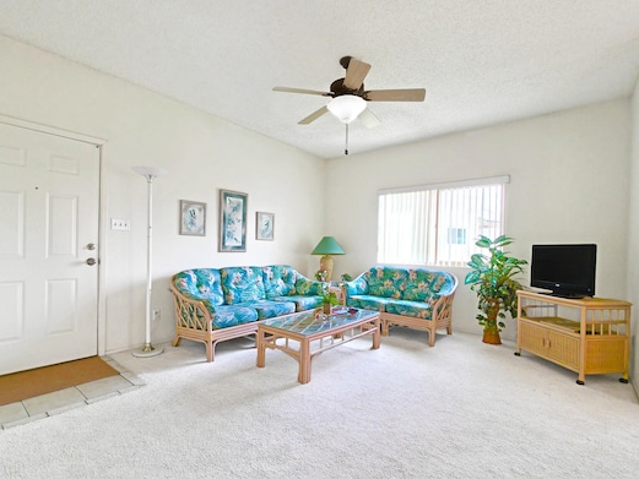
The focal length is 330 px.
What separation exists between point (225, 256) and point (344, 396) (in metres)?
2.66

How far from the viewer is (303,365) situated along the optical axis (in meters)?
2.75

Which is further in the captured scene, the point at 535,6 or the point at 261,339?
the point at 261,339

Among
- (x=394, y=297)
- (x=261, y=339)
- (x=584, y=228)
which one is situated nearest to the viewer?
(x=261, y=339)

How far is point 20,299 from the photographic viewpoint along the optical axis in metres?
2.83

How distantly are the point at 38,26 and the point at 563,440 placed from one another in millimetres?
4725

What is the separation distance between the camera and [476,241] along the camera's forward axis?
4284 millimetres

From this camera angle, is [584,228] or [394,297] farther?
[394,297]

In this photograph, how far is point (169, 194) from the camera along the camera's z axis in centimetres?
389

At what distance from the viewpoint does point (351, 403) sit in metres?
2.40

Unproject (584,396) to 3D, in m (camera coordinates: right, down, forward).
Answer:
(2.12, 1.26, 2.60)

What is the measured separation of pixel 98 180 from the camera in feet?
10.9

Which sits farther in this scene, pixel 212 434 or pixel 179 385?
pixel 179 385

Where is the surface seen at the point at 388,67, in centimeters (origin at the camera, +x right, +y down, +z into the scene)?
(62, -153, 304)

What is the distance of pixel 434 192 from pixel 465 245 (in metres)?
0.91

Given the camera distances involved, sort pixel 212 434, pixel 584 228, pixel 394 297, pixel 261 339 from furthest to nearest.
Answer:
pixel 394 297, pixel 584 228, pixel 261 339, pixel 212 434

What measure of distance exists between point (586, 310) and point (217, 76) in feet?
13.3

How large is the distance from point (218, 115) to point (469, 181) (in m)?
3.49

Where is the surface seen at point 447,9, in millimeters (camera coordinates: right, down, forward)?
(864, -1556, 2319)

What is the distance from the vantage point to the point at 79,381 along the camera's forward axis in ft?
8.71

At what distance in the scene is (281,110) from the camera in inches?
160

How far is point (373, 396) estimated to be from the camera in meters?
2.54

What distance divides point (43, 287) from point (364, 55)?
11.5 feet
